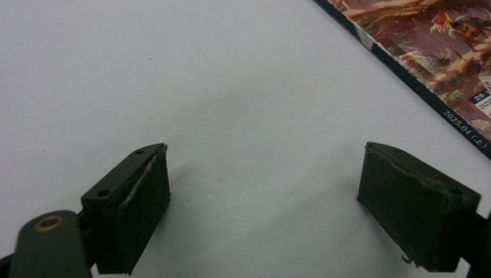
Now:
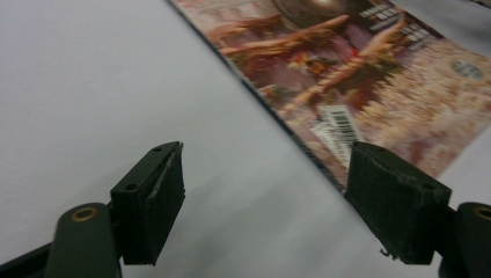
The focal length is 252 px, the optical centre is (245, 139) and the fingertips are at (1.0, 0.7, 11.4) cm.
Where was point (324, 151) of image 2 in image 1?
out of view
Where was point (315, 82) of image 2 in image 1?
[469, 48]
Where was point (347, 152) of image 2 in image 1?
out of view
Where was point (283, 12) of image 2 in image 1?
out of view
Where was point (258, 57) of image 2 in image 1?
[391, 19]
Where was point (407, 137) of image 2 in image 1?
out of view
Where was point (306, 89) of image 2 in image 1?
[459, 56]
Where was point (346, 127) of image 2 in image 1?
out of view
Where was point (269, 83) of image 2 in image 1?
[409, 50]
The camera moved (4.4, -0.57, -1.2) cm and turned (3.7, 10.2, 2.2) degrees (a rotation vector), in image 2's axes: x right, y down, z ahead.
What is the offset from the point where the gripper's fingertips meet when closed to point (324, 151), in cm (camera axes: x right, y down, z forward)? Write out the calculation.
Match in image 1: out of view, so can't triangulate
Estimated depth ≈ 13.5 cm
Right of the camera = (x − centre x) × depth / focal length = (324 − 245) × 13.5 / 252 = 4.2 cm
Down from the camera = (y − centre y) × depth / focal length = (151 − 139) × 13.5 / 252 = 0.6 cm
From the fingertips = (right, down, depth) − fingertips = (4.2, 0.6, 13.5) − (1.0, 0.7, 11.4) = (3.2, -0.1, 2.1) cm
Would closing now pinch that exact spot? no
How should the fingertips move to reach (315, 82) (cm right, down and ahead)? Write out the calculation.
Match in image 1: (469, 48)
Lens distortion: small
Without the rotation = (469, 48) rotated by (-3.7, -10.2, -2.2) degrees = (393, 69)
Disparity in x = 393 − 315 = 78 px
Pixels from centre = 393 − 245 = 148 px
Depth = (focal length × move right − pixels from centre × move ahead) / disparity = (252 × 4.4 − 148 × (-1.2)) / 78 = (1108.8 − (-177.6)) / 78 = 1286.4 / 78 = 16.5 cm
Right of the camera = (x − centre x) × depth / focal length = (315 − 245) × 16.5 / 252 = 4.6 cm
Down from the camera = (y − centre y) × depth / focal length = (82 − 139) × 16.5 / 252 = -3.7 cm
From the fingertips = (right, down, depth) − fingertips = (4.6, -3.7, 16.5) − (1.0, 0.7, 11.4) = (3.6, -4.4, 5.1) cm
Would closing now pinch that exact spot? no
